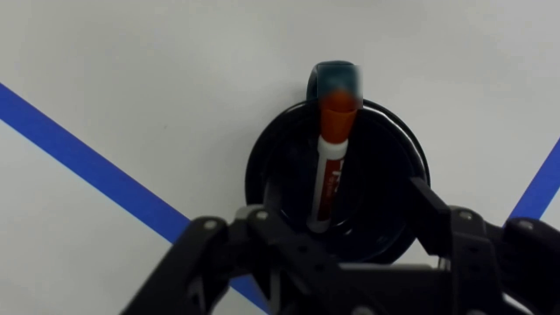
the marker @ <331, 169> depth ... 18 centimeters
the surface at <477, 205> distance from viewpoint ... 27 centimeters
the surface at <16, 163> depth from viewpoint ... 26 centimeters
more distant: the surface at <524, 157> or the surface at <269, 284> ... The surface at <524, 157>
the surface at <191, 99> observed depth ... 27 centimeters
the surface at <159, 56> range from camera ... 27 centimeters
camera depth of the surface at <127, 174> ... 26 centimeters
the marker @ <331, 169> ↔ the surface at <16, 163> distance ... 26 centimeters
